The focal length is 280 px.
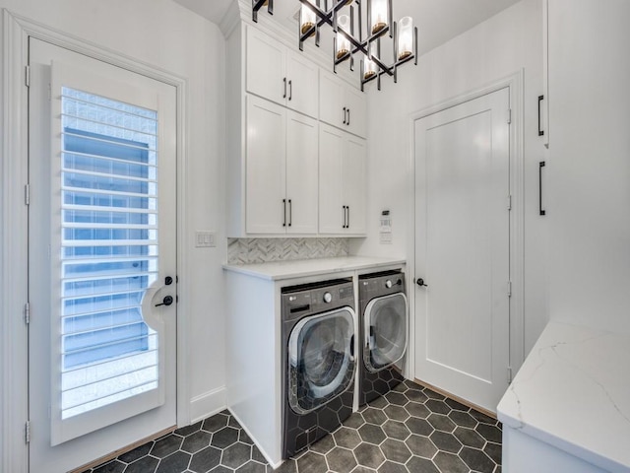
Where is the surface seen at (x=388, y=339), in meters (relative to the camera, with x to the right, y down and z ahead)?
(0.60, 0.84, 2.27)

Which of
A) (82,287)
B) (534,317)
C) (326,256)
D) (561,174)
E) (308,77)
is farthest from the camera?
(326,256)

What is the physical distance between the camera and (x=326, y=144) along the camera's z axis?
8.05 feet

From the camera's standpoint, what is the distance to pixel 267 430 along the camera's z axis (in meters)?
1.63

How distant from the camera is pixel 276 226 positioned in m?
2.12

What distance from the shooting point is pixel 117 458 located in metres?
1.62

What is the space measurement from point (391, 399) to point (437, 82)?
2599 millimetres

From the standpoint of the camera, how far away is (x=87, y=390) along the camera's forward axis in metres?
1.52

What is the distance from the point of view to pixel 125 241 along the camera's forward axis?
163 cm

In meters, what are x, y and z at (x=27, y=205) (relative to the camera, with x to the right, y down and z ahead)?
(-1.45, -0.16, 1.41)

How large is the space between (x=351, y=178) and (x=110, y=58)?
1.95 m

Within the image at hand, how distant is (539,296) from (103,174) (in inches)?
109

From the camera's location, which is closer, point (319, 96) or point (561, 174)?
point (561, 174)

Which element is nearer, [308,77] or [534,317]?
[534,317]

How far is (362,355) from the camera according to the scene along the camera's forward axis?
6.70 ft

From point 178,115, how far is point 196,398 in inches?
77.4

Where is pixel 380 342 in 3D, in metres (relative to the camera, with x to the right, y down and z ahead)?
(0.51, 0.83, 2.18)

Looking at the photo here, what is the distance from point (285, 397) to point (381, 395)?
1.00 m

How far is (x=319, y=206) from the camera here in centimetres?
241

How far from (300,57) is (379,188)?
132 cm

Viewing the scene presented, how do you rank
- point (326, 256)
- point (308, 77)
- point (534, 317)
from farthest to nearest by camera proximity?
point (326, 256) → point (308, 77) → point (534, 317)

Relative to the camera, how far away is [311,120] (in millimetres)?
2340

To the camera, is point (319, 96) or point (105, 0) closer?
point (105, 0)
